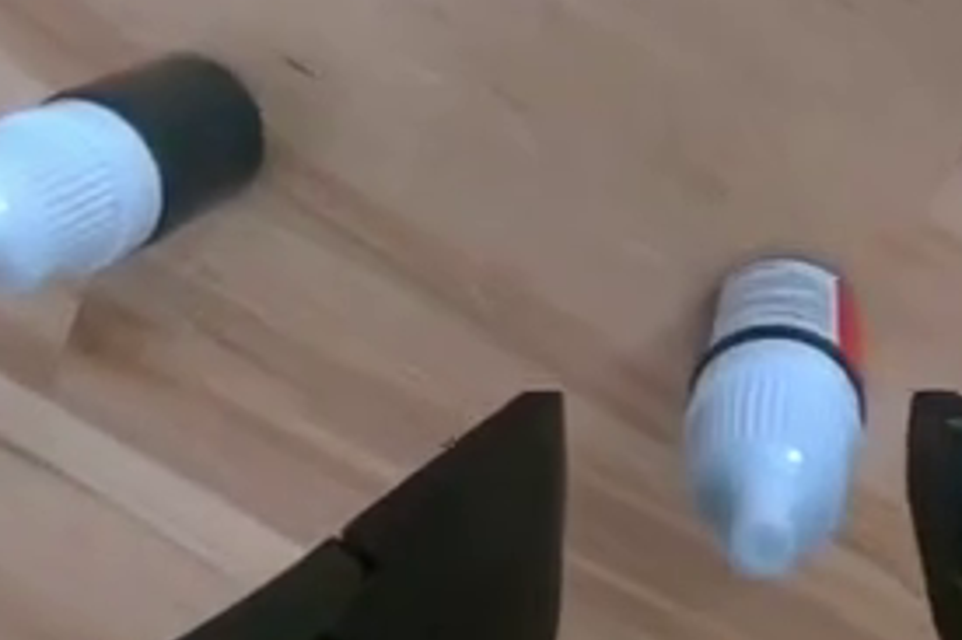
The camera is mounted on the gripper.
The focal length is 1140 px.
Prompt: If the picture were flipped upside down, would the small white-capped bottle @ x=774, y=410 be above the white cap @ x=43, y=201?
1) no 2) yes
Response: 2

Prompt: If the camera swivels sideways, in which direction, left or right, is the small white-capped bottle @ x=774, y=410 lost before it is ever centred?
1) right 2) left
Response: 2

Prompt: When swapping the white cap @ x=43, y=201 and the small white-capped bottle @ x=774, y=410, which object travels toward the left of the frame: the small white-capped bottle @ x=774, y=410 or the white cap @ x=43, y=201?
1) the small white-capped bottle 2) the white cap
Response: 1

